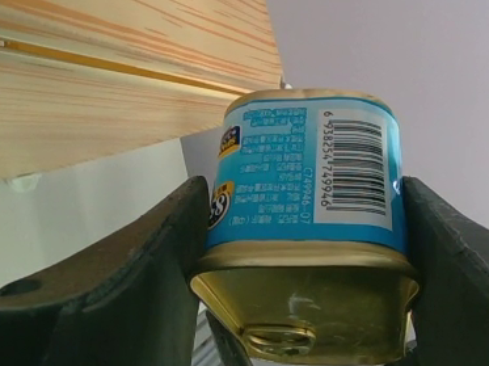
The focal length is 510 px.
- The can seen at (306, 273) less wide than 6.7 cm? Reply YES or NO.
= YES
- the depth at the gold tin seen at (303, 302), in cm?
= 12.5
